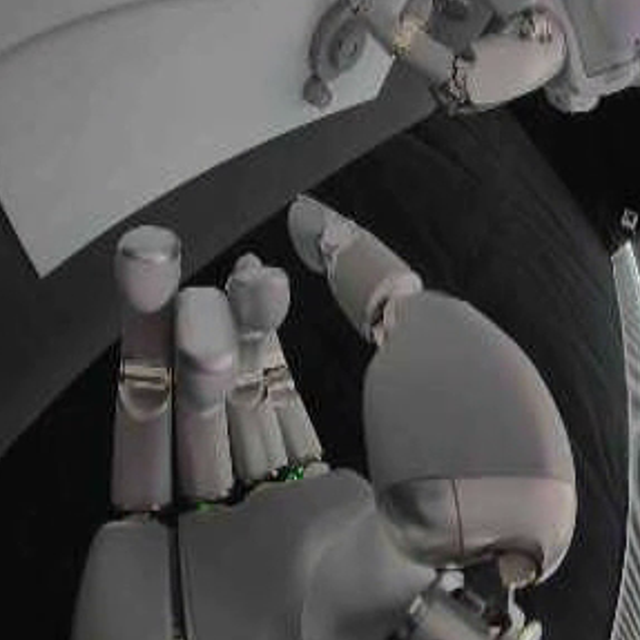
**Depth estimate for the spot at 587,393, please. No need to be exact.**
43 inches

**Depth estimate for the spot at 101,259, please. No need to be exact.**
7 inches

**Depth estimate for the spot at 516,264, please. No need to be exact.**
50 inches

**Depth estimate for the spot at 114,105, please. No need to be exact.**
4 inches

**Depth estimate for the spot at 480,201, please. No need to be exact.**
54 inches

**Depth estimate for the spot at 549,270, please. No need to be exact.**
50 inches

